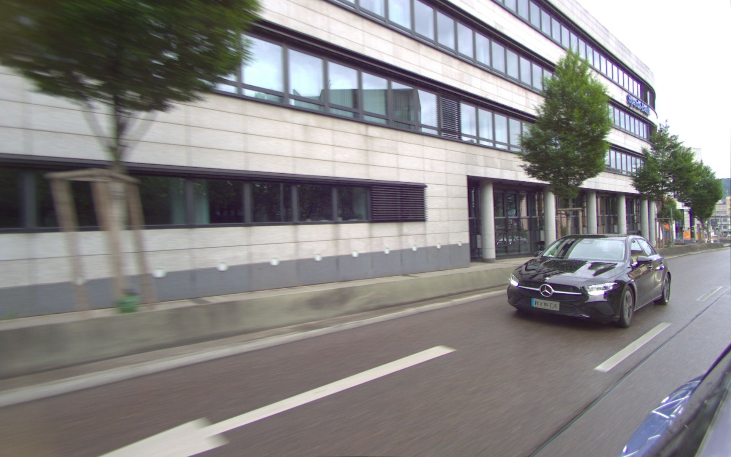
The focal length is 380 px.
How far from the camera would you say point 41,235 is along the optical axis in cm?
759

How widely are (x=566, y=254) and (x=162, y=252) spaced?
29.8 ft

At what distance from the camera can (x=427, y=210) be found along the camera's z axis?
1530cm

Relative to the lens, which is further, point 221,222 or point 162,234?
point 221,222

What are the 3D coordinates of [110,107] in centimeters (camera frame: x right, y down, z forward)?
(-327, -147, 494)

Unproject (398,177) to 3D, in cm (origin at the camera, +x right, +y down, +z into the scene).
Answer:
(142, -169, 1426)

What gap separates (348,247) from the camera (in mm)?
12611

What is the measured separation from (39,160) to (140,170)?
1.74 m

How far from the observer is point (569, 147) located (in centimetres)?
1350

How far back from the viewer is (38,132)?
7587 mm

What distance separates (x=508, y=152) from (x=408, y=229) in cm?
849

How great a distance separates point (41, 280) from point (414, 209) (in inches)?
470

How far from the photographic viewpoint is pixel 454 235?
644 inches

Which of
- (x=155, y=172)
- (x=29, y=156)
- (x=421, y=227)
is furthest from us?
(x=421, y=227)

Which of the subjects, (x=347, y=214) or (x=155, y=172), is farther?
(x=347, y=214)

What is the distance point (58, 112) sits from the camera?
25.6 feet

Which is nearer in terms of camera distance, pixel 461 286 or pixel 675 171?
pixel 461 286

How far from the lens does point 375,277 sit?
1299 centimetres

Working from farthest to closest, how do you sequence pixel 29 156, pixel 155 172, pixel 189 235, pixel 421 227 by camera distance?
pixel 421 227 → pixel 189 235 → pixel 155 172 → pixel 29 156

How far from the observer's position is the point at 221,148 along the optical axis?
996cm

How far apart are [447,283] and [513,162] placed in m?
14.0

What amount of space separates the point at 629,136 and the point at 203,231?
3689 centimetres

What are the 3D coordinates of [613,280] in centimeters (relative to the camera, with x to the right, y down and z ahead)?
(385, 82, 576)
